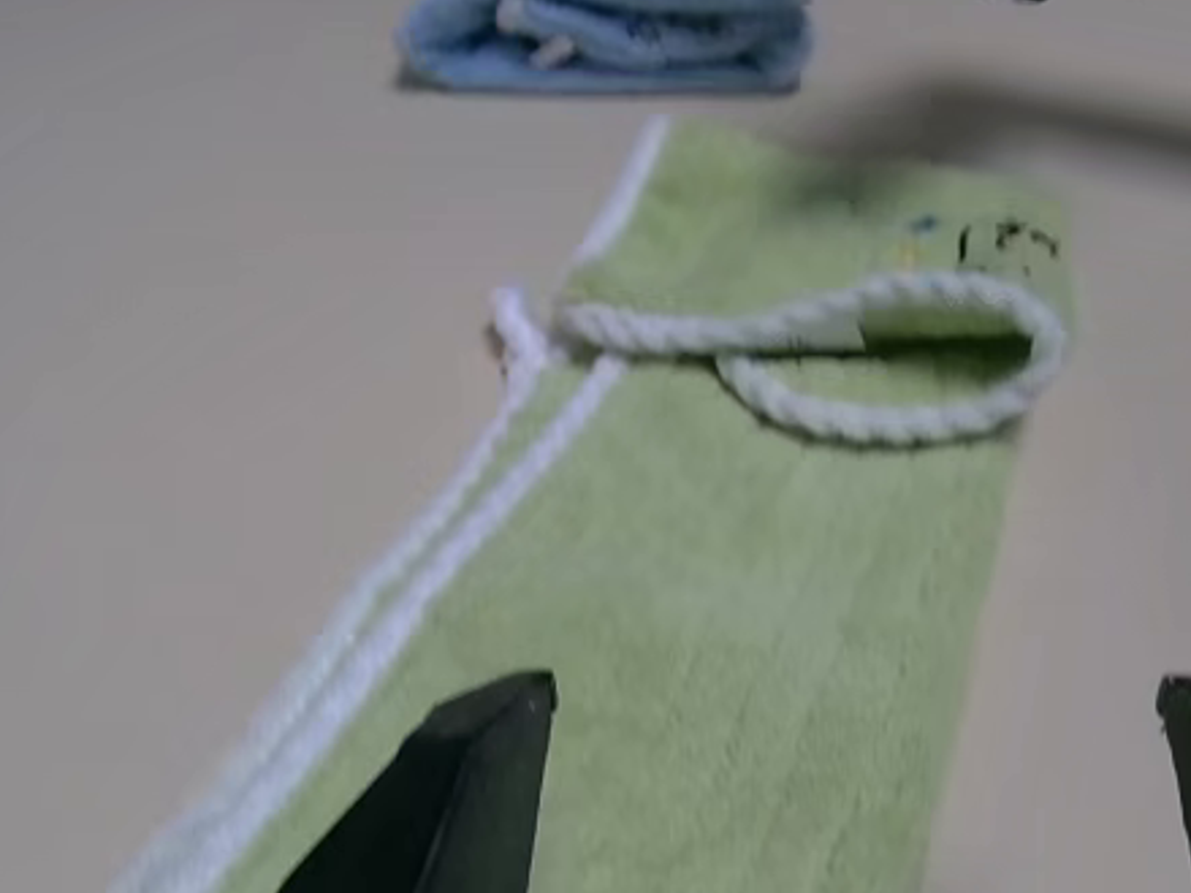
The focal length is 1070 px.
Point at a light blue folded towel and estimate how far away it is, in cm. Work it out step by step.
Pixel: (609, 12)
Edge pixels: (408, 19), (809, 19)
Span in the image = 809 - 408 = 401 px
Real span ≈ 13.9 cm
Distance = focal length · real span / span in the image = 1070 · 13.9 / 401 = 37.1 cm
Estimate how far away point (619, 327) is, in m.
0.246
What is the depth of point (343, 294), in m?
0.286
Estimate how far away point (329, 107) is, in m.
0.376
